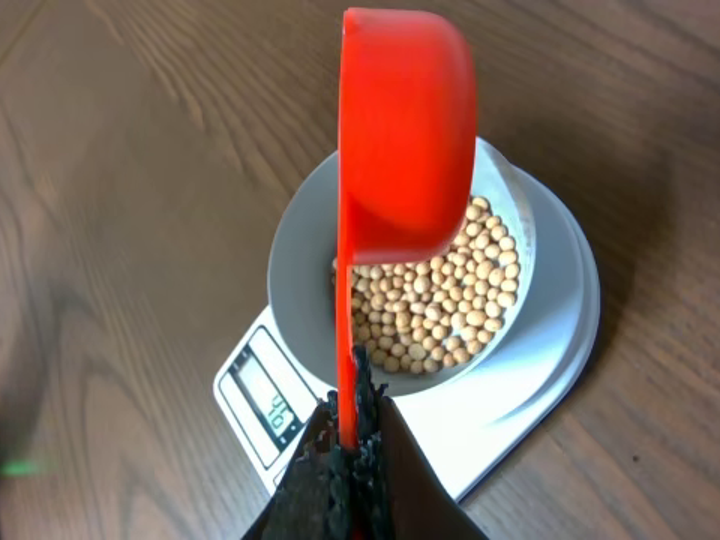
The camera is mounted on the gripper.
### From where this photo was taken, how far away is the surface at (x=69, y=465), in inches?
Depth: 15.1 inches.

### How far does the camera sit from the surface at (x=465, y=87), in inches?
Roughly 4.0 inches from the viewpoint.

### Between the surface at (x=678, y=159) and the surface at (x=369, y=507), what's the distance, in inches?
About 9.6 inches.

### What's the distance to the surface at (x=672, y=174) from the camera position, in inches?
9.3 inches.

### what is distance of the surface at (x=609, y=47) to the camera
I need it in inches.
Around 10.6 inches.

### Is the surface at (x=369, y=507) further away from the camera than the surface at (x=678, y=159)? (yes/no)
No

### Tell me how far it is between the surface at (x=653, y=491) and the surface at (x=672, y=174). I need it in inches.
Approximately 5.7 inches.

### Let me check the distance from the surface at (x=69, y=465) to the surface at (x=465, y=87). I need it in inches.
It comes to 16.9 inches.

